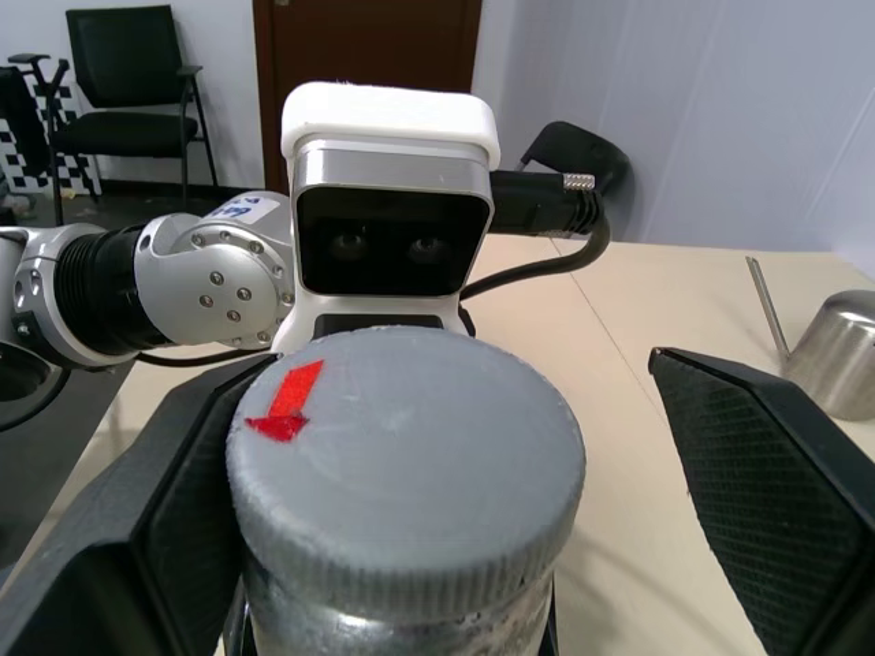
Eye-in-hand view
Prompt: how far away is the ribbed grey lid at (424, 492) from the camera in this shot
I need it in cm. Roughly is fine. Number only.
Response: 6

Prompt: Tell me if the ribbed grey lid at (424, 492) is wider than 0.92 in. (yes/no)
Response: yes

